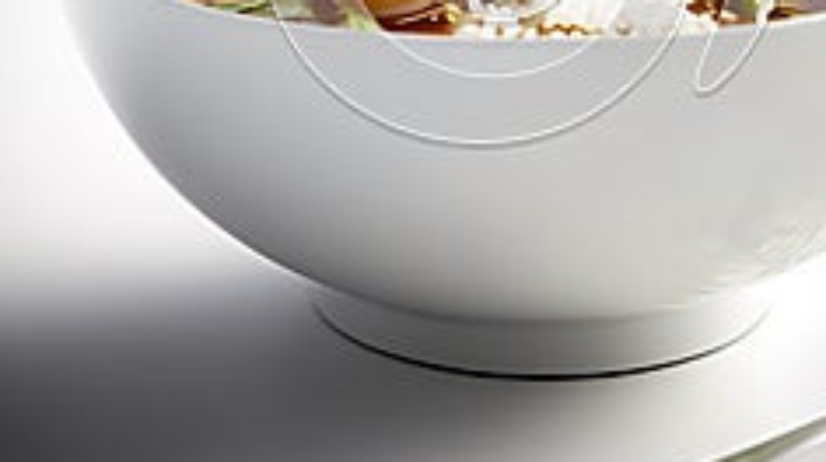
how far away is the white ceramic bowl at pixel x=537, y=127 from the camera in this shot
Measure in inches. about 22.8 in
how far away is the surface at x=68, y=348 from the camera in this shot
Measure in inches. about 25.2 in
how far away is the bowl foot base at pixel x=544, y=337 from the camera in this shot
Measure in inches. about 24.7 in
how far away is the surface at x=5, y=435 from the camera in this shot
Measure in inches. about 24.1 in
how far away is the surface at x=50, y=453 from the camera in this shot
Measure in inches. about 23.9 in
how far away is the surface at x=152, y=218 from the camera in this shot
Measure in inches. about 27.2 in
